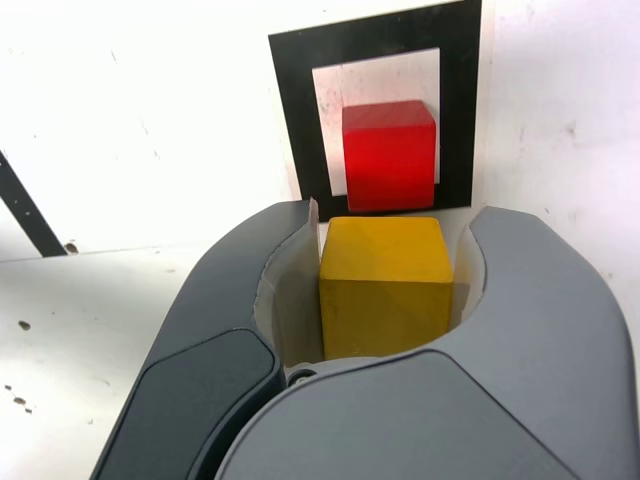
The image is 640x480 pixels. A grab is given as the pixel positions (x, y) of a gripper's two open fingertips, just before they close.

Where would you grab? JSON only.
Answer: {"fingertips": [[324, 153], [446, 143]]}

